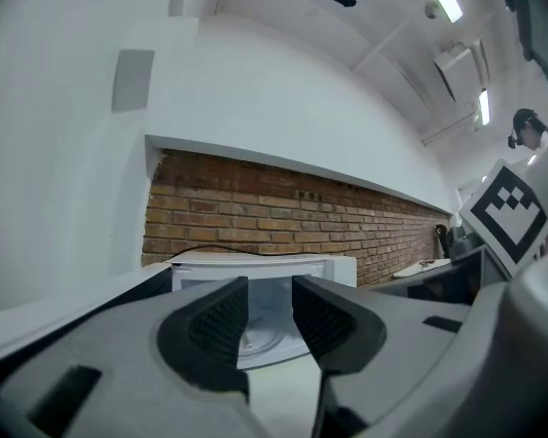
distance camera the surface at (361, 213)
Somewhere near 103.3cm.
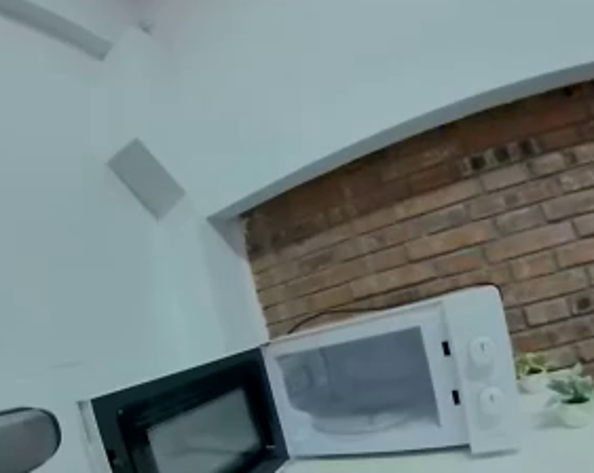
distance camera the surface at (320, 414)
Somewhere near 65.3cm.
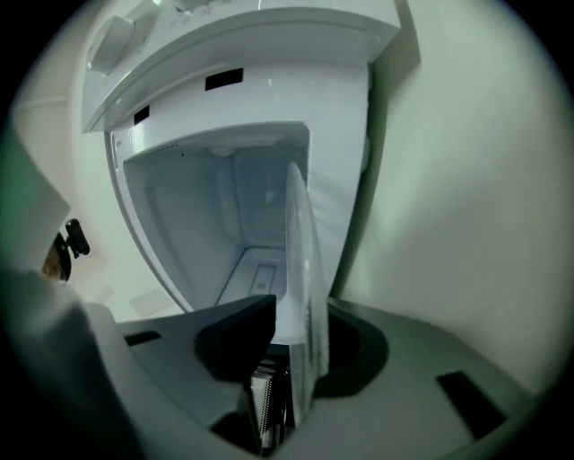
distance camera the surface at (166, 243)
Somewhere near 14.0cm.
